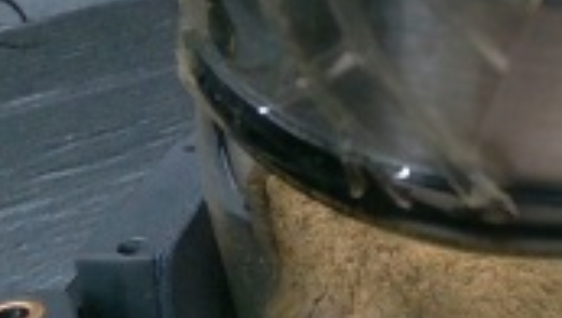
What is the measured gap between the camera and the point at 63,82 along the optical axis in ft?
0.747

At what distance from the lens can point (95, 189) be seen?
0.639 feet

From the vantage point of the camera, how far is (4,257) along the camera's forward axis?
0.607ft

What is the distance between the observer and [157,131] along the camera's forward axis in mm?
206

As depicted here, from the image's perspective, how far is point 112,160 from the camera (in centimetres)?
20.1

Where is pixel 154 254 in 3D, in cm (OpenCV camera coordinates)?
(-1.2, 0.9, 7.4)

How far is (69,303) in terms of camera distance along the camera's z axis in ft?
0.239

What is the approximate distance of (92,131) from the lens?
211 mm

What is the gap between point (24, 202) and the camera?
196mm

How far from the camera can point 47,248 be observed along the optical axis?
0.185 meters
